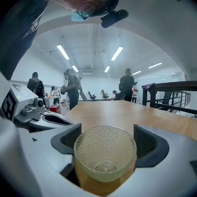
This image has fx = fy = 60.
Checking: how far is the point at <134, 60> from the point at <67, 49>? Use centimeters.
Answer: It's about 440.9 cm.
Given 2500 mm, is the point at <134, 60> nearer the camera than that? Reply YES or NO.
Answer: NO.
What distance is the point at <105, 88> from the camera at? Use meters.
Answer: Around 5.545 m.
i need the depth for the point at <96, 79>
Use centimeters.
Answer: Around 556.4 cm.
